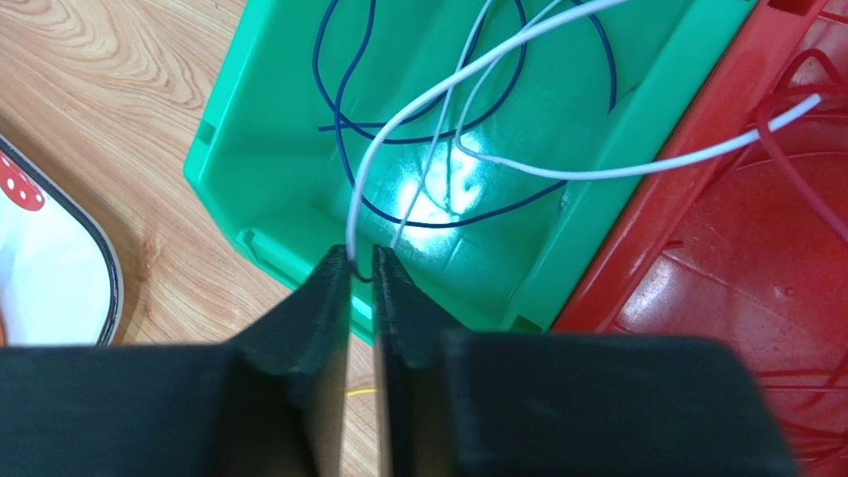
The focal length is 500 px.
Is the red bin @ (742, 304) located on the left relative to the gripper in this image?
No
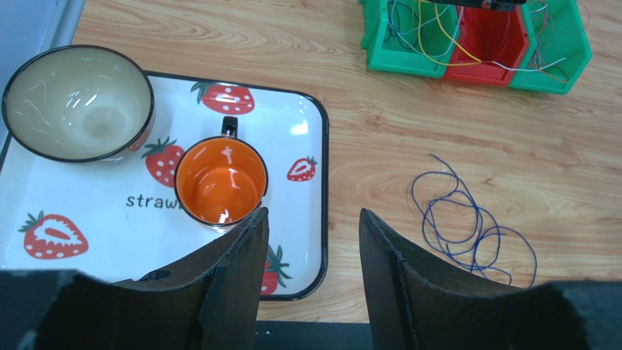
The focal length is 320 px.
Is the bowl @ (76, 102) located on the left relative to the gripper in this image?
Yes
